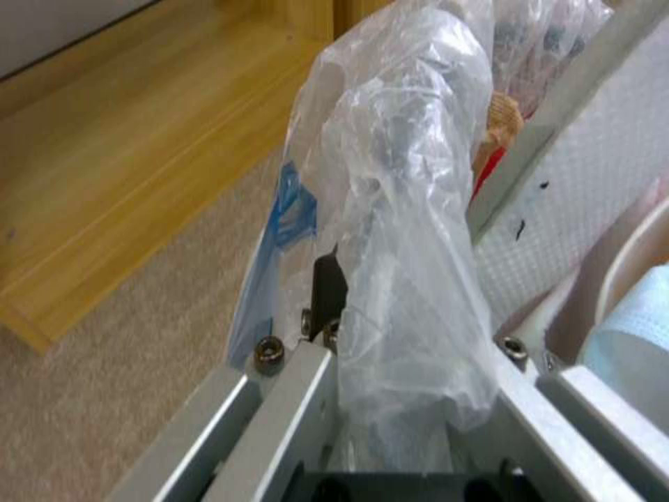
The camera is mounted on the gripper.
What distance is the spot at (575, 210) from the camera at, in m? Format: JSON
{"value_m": 0.123}
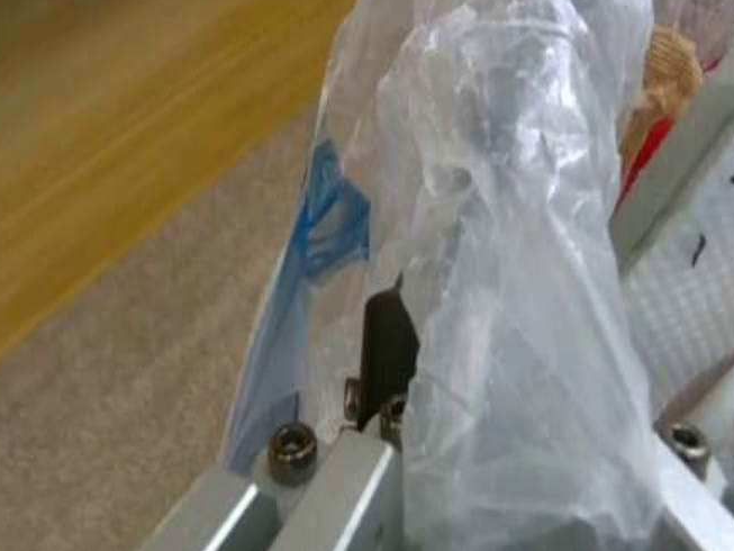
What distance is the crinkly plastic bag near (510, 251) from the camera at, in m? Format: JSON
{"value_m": 0.088}
